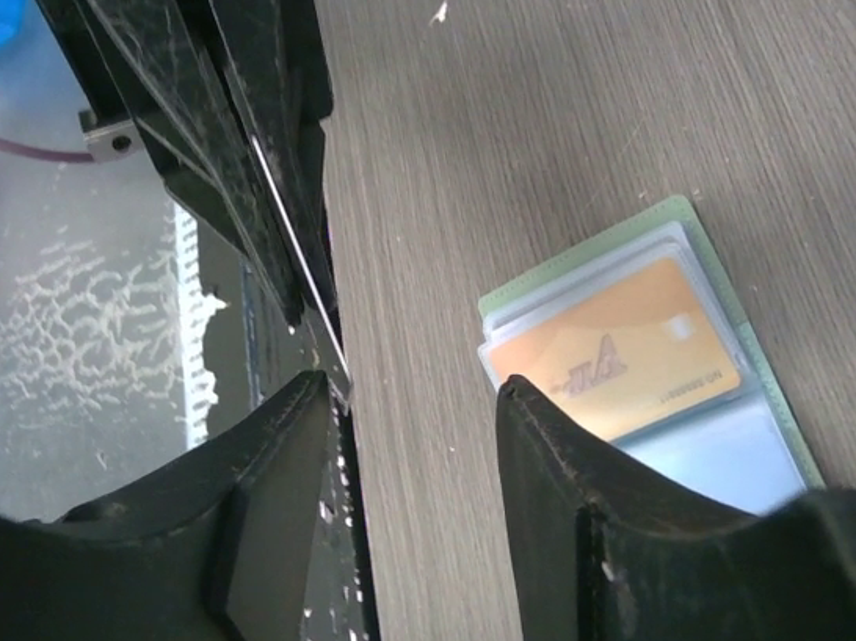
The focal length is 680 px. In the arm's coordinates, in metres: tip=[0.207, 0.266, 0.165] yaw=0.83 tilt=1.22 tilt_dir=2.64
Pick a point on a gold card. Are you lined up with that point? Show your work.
Gold card: at (626, 359)
Where the gripper would land, going straight down: (623, 435)
Gap right in the picture ≈ 0.009 m
Gap up in the picture ≈ 0.027 m
Picture right, in the arm's axes = (cos(yaw), sin(yaw)) = (cos(0.83), sin(0.83)) = (0.675, 0.738)
Picture up, in the arm's axes = (-sin(yaw), cos(yaw)) = (-0.738, 0.675)
Move = gap right * picture right + gap up * picture up = 0.009 * (0.675, 0.738) + 0.027 * (-0.738, 0.675) = (-0.014, 0.025) m
Target = tip + move = (0.207, 0.266) + (-0.014, 0.025) = (0.193, 0.291) m
Length of the move = sqrt((-0.014)^2 + 0.025^2) = 0.029 m
Lined up (within 0.02 m)? 0.029 >= 0.02, so no
